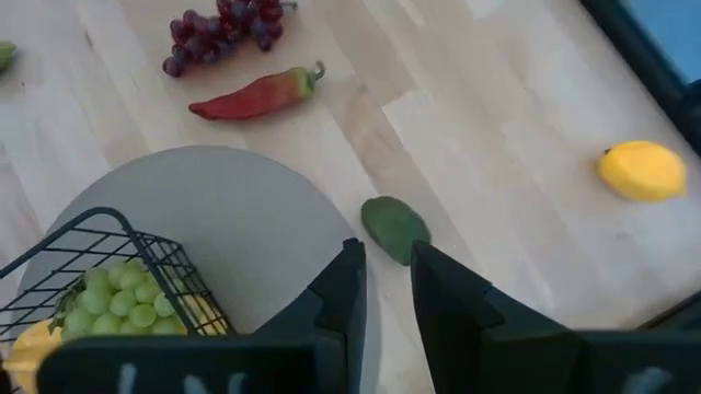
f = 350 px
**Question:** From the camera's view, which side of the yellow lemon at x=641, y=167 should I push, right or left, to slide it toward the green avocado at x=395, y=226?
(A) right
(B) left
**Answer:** A

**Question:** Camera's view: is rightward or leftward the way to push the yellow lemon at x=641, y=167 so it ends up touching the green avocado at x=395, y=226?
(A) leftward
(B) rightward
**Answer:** A

